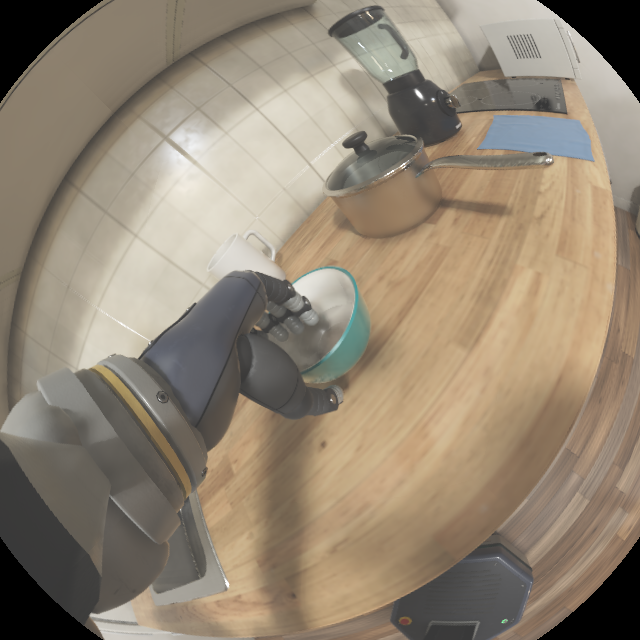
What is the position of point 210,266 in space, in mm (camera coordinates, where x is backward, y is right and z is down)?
(-414, -214, -105)

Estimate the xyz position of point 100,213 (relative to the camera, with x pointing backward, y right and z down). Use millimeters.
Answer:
(-301, -469, -227)

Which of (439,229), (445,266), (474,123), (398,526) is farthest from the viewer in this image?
(474,123)

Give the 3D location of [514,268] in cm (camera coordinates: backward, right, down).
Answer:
(-17.8, 20.2, -5.3)

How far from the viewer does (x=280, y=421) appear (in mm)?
276

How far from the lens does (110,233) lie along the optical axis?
1.092 ft

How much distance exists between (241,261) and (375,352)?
0.28m

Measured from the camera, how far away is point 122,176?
0.30m

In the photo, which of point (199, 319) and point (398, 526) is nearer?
point (199, 319)

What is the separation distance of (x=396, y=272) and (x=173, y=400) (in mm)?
279

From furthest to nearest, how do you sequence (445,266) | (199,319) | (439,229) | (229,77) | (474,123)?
(474,123), (229,77), (439,229), (445,266), (199,319)

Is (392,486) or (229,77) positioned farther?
(229,77)

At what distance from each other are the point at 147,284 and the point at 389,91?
71.4 cm

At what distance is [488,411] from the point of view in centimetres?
14.3

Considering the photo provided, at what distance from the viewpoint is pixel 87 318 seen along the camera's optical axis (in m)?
0.36

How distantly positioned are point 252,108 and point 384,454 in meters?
0.68

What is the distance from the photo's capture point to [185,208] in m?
0.41

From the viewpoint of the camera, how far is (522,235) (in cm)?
18.3

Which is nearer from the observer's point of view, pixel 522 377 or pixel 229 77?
pixel 522 377

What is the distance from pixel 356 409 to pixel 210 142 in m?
0.57

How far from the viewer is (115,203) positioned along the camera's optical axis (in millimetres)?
314

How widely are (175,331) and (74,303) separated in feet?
1.90

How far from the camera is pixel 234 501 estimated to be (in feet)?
0.80
